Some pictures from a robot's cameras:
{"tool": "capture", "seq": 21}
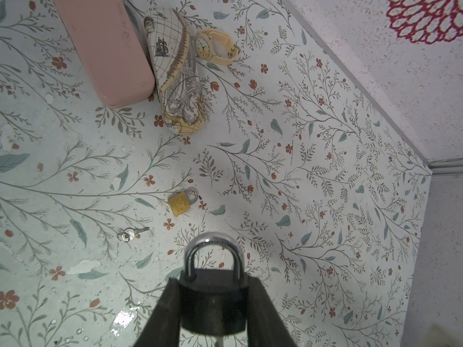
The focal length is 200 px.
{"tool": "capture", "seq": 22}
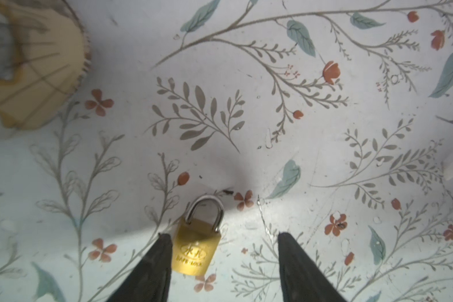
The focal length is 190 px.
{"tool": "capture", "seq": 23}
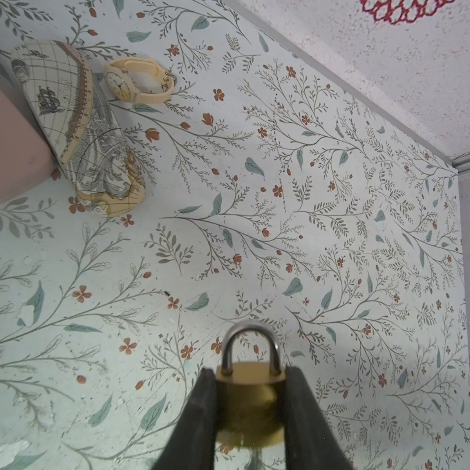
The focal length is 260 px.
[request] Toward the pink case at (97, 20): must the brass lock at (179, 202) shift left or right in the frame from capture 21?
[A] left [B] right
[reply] A
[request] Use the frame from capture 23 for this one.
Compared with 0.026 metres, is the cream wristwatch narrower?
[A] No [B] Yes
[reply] A
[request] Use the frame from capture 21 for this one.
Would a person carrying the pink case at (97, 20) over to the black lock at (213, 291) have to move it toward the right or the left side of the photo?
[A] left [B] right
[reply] B
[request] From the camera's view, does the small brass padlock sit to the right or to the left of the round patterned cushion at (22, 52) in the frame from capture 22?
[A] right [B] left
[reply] A
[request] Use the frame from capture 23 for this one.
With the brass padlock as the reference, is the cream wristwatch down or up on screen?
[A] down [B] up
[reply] B
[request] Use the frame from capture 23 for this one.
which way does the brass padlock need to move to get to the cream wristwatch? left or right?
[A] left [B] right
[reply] A
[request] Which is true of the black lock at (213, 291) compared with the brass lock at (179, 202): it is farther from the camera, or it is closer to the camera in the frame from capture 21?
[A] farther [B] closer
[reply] B
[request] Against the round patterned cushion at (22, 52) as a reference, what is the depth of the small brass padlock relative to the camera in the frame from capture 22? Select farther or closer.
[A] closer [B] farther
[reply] B
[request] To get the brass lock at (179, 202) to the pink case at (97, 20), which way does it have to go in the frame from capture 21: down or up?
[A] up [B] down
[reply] A
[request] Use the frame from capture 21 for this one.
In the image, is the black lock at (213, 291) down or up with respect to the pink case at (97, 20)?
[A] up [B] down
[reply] B
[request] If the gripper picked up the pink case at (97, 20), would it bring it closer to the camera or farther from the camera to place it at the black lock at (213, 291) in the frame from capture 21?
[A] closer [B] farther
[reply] A
